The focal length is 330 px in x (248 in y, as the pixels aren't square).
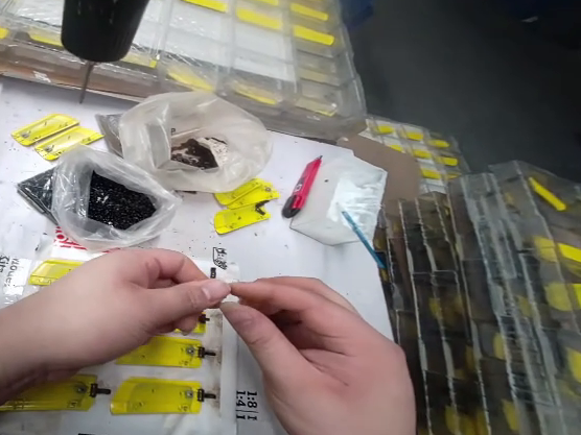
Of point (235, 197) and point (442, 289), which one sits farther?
point (442, 289)

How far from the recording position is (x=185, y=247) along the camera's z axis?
338 millimetres

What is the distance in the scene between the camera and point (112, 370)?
240mm

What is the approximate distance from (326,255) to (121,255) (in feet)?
0.963

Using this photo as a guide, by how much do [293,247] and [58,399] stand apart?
308 mm

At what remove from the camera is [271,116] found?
47.9cm

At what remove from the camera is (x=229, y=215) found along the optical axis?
15.17 inches

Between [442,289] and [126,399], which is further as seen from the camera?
[442,289]

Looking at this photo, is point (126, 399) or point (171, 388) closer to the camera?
point (126, 399)

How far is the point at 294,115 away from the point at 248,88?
0.081m

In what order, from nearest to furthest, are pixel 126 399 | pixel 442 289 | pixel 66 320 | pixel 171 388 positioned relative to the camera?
pixel 66 320, pixel 126 399, pixel 171 388, pixel 442 289

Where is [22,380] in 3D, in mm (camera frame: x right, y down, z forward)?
(-124, 116, 132)

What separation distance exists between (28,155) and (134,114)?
120 mm

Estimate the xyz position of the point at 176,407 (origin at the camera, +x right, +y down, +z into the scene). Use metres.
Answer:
(-0.081, 0.206, 0.264)

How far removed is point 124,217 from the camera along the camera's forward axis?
0.295 metres

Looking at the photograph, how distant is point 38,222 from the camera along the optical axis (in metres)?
0.240

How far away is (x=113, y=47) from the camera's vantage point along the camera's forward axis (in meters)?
0.133

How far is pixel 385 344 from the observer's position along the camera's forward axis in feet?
0.781

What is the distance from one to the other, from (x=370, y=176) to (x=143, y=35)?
35.1cm

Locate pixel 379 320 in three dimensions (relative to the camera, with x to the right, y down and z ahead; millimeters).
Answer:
(83, 147, 457)

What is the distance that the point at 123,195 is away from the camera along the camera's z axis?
0.993 ft

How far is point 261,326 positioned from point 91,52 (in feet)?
0.749

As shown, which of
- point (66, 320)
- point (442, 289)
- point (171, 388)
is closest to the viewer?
point (66, 320)
